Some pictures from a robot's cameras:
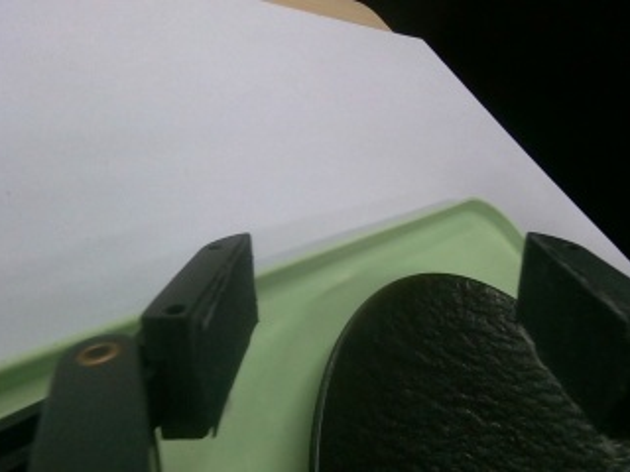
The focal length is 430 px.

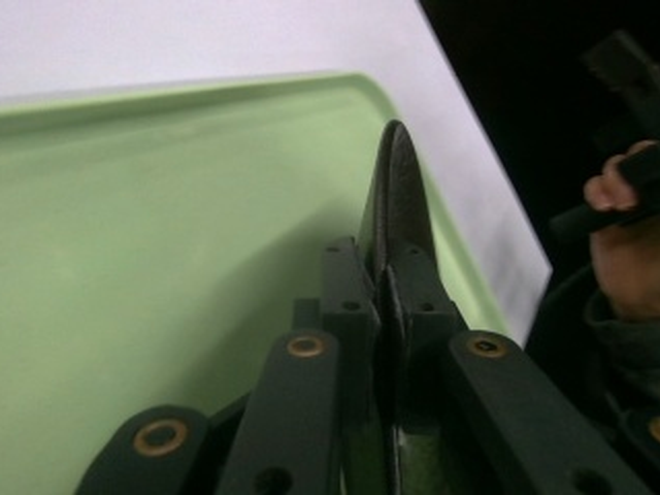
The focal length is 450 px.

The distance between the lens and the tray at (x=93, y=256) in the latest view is 14.2 centimetres.
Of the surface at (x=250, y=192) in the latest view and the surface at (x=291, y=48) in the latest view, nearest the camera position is the surface at (x=250, y=192) in the latest view.
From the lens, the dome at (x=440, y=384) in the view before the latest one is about 17.3 centimetres away.
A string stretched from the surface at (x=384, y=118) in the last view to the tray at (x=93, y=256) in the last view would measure 24.0 centimetres.
